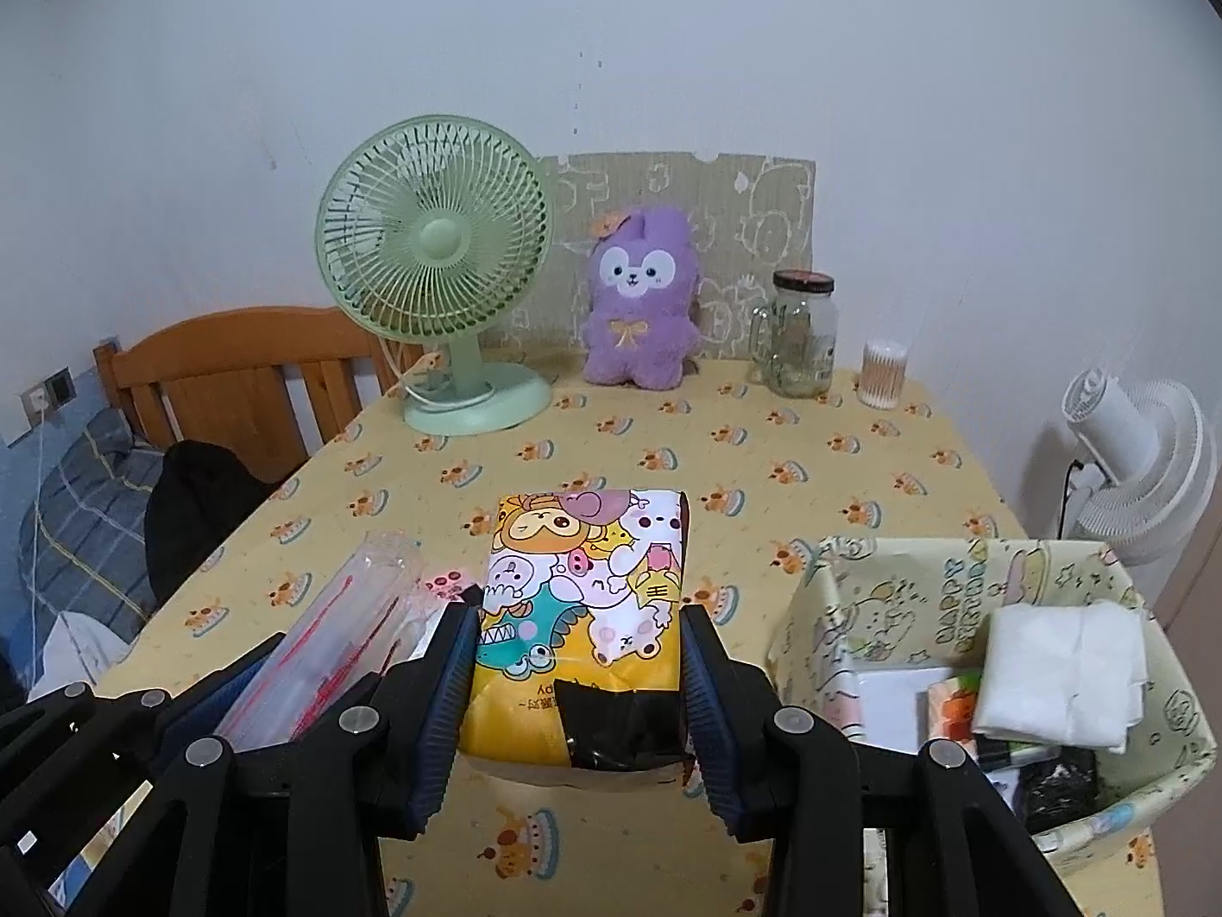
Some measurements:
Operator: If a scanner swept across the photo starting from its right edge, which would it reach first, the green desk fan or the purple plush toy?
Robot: the purple plush toy
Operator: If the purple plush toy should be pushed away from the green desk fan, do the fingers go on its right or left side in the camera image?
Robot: left
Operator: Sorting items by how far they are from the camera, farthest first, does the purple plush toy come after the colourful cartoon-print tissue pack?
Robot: no
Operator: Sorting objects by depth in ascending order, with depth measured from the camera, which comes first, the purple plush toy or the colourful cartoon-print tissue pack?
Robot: the colourful cartoon-print tissue pack
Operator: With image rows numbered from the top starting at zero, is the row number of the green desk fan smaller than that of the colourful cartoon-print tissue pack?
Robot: yes
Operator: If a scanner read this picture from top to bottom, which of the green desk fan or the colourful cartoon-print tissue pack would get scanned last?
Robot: the colourful cartoon-print tissue pack
